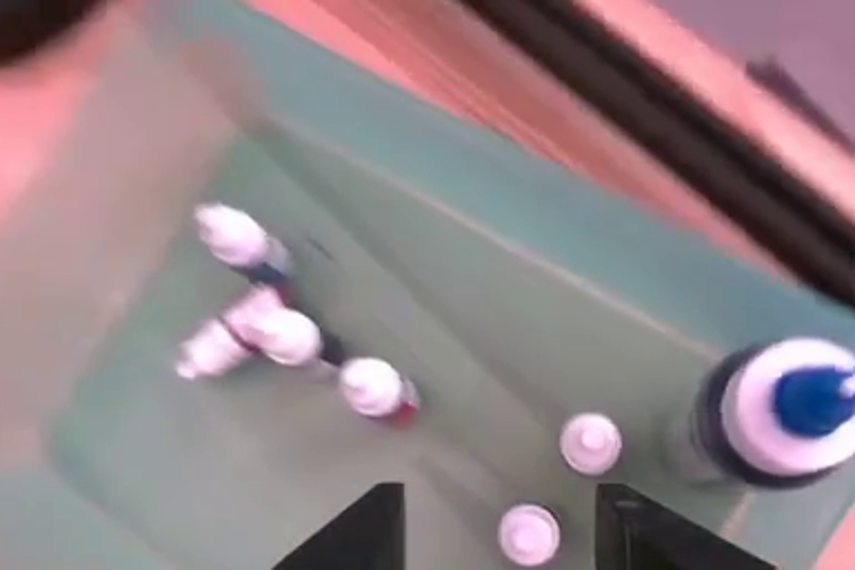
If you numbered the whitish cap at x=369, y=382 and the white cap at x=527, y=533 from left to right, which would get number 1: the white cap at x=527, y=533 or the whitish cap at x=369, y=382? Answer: the whitish cap
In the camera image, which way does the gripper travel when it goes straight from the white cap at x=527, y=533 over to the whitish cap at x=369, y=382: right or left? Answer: left
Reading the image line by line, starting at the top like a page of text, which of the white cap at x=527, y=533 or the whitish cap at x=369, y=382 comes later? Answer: the white cap
